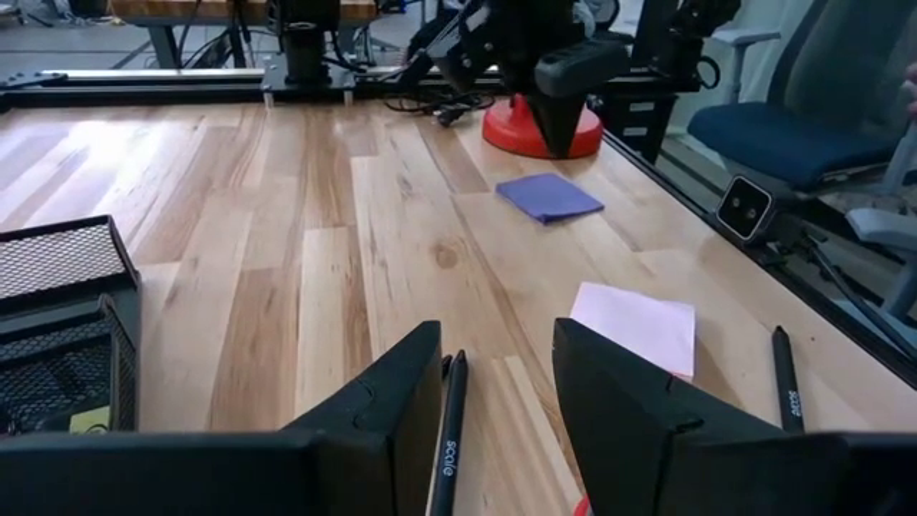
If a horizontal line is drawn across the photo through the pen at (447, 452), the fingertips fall above it.
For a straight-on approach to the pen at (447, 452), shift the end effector 1.7 cm left and 11.4 cm down.
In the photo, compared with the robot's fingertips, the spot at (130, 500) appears lower.
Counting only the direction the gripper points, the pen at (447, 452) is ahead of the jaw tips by 9.0 cm.
